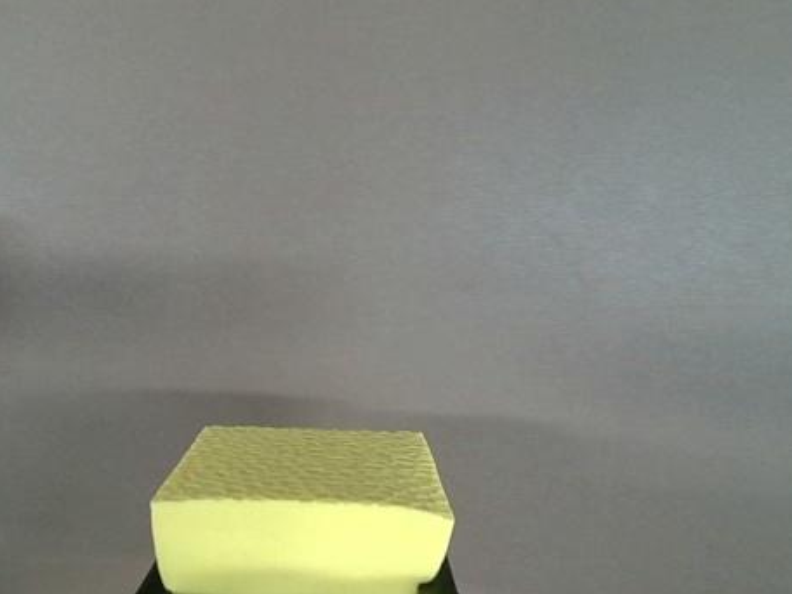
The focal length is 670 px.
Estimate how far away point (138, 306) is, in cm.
25.8
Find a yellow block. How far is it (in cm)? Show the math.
Pixel: (299, 537)
Endpoints: (165, 581), (426, 581)
Apparent size = 426 - 165 = 261 px
Actual size ≈ 5.0 cm
Distance from the camera = focal length * actual size / apparent size = 670 * 5.0 / 261 = 12.8 cm
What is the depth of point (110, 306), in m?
0.258
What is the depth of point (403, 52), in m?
0.249
